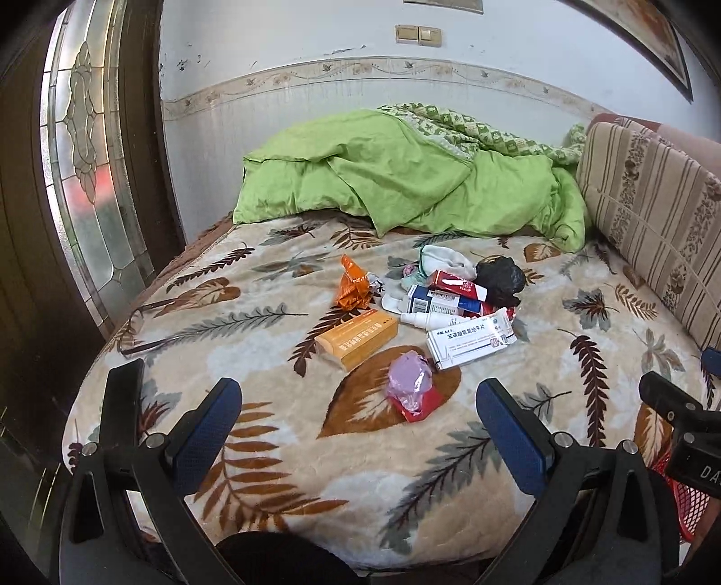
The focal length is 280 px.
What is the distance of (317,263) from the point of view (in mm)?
548

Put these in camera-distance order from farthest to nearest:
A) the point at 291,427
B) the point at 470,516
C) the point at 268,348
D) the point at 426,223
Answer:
the point at 426,223 > the point at 268,348 > the point at 291,427 > the point at 470,516

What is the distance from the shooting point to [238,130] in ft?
2.846

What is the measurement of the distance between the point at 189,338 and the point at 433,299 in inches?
14.77

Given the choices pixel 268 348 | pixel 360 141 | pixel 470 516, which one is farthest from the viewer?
pixel 360 141

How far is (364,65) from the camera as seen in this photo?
735 millimetres

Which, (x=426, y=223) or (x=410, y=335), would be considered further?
(x=426, y=223)

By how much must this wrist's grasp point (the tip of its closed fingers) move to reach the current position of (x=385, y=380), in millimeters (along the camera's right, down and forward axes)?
(30, 58, 174)

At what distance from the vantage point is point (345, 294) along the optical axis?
1.308 ft

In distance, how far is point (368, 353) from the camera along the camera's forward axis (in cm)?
33.7

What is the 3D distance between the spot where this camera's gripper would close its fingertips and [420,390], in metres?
0.151

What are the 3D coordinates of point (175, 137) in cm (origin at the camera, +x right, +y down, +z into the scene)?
(-78.0, -68.8, 83.1)

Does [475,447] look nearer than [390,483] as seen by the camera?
No

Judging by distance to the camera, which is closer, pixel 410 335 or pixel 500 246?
pixel 410 335

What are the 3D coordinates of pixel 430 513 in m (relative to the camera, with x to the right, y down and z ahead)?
(0.060, 0.182, 0.178)

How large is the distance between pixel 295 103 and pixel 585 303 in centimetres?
108.4

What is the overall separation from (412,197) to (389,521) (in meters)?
0.657

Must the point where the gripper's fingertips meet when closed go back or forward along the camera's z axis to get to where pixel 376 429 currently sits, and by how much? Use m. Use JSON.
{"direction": "forward", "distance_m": 0.119}

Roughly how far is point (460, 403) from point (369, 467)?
0.121 m

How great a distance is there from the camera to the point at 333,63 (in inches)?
28.77

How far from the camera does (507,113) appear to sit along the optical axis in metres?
0.789

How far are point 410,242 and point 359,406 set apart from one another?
454mm

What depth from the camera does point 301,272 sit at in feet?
1.708

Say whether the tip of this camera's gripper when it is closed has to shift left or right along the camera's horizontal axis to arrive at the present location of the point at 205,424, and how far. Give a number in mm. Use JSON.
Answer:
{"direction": "left", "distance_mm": 52}

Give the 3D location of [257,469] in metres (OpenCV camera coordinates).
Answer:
(-0.096, 0.158, 0.210)

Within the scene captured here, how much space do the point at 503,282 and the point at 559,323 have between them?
129 millimetres

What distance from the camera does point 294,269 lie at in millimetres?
534
